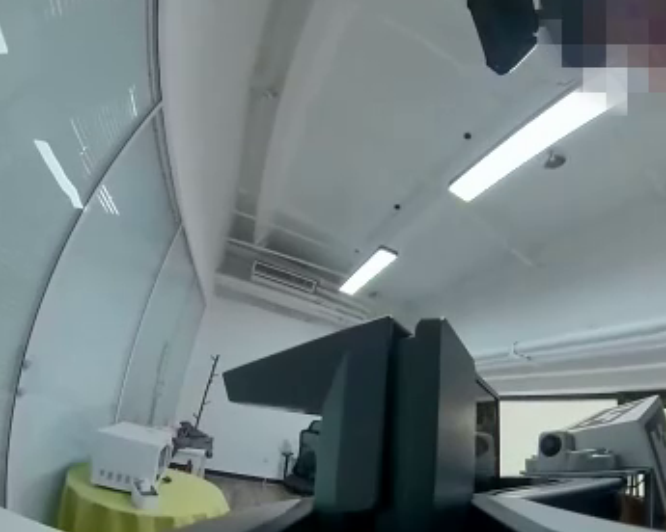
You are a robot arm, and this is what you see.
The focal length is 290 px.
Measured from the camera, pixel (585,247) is 2.08 m away.
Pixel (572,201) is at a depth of 2.07 m.
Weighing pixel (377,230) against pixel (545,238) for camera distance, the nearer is pixel (545,238).
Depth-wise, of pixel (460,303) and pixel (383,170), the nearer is pixel (383,170).
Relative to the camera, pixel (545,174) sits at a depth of 2.02 m.
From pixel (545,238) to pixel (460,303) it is 1.27 m.
